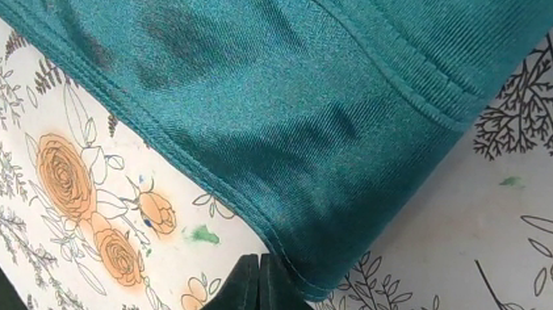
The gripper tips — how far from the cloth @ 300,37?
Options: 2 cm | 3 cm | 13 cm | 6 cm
6 cm
